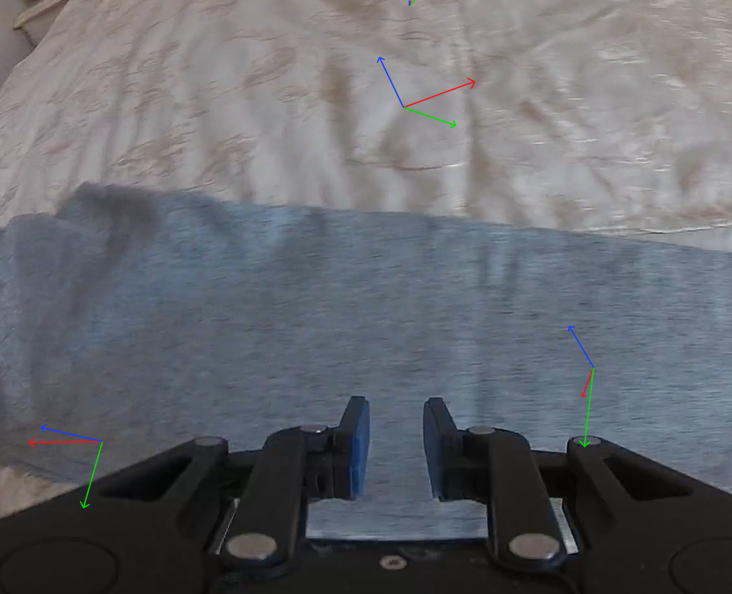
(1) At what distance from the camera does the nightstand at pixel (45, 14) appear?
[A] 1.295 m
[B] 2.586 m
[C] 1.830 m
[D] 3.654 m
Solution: A
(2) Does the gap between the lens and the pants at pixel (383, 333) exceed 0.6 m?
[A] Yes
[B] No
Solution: B
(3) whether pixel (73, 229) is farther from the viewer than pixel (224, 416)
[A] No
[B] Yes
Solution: B
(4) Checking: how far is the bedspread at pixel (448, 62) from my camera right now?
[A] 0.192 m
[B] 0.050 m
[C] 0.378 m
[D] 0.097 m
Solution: C
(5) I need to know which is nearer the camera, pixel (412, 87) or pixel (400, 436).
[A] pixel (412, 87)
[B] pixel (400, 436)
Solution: B
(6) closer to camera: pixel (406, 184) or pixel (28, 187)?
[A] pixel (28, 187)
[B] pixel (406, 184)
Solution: B
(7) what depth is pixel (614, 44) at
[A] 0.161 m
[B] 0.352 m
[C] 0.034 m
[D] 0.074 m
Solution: B
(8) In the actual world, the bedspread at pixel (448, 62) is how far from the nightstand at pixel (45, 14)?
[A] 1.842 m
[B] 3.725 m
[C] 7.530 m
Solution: A
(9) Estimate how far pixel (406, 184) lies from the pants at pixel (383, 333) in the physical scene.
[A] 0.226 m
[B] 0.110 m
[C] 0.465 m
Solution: B
